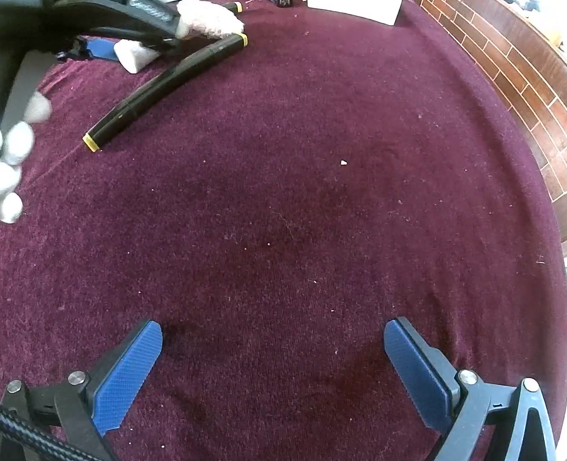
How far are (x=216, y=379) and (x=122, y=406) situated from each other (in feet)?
0.151

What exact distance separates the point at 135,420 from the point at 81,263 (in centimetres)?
9.0

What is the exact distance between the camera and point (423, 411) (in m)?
0.066

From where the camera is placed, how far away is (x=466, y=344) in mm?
107

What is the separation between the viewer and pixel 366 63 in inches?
7.07

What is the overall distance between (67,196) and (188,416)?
0.152m

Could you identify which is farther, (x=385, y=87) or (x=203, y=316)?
(x=385, y=87)

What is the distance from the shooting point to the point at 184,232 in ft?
0.406

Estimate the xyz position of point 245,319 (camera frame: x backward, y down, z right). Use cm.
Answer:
(-11.1, 3.9, -1.7)

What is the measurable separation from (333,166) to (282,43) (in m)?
0.137

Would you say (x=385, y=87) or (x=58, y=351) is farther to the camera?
(x=385, y=87)

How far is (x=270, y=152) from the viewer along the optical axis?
141 millimetres

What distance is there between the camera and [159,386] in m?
0.097

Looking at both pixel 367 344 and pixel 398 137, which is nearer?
pixel 367 344

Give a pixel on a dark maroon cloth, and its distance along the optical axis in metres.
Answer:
(306, 178), 0.136 metres

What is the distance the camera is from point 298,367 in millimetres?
104

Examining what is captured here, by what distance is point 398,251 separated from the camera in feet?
0.407

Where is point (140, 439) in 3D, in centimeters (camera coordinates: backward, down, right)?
(-8.5, 10.3, -7.1)
